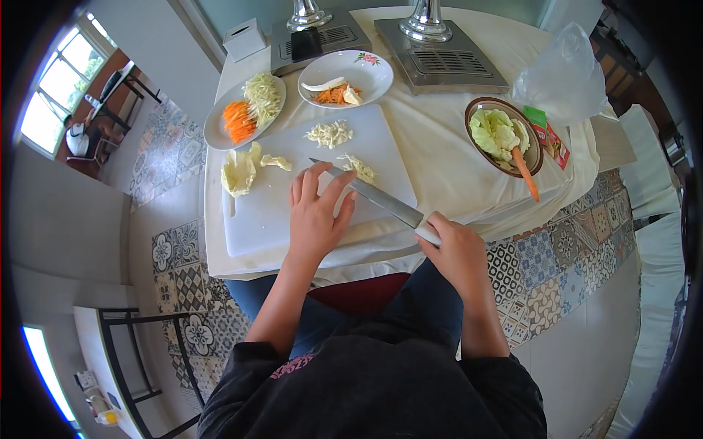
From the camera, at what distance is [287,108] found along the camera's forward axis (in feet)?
1.433

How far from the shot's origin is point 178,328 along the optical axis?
97.4cm

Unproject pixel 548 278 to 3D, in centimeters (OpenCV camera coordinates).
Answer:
(117.6, 32.1, 96.6)

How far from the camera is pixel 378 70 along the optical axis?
41.0cm

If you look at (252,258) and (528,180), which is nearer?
(528,180)

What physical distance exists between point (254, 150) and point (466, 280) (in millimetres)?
425

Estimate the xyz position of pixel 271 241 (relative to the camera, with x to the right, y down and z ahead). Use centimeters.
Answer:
(-14.5, 2.7, 37.3)

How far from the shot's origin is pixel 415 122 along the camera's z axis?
1.312 feet

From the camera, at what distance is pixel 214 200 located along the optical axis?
1.326ft

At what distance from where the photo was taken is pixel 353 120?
40.2 centimetres

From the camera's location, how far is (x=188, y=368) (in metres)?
0.928

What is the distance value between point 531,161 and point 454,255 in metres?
0.270

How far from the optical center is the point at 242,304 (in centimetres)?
48.7

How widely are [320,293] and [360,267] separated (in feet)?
1.470

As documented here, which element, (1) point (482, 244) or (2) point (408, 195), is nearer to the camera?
(1) point (482, 244)

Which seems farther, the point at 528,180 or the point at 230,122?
the point at 230,122

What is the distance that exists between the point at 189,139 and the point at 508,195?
2161 mm

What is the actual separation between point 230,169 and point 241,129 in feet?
0.334

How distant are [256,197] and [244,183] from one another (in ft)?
0.120

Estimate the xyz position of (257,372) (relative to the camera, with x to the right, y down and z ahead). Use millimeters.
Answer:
(-125, 189, 223)

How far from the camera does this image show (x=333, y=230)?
0.298 meters
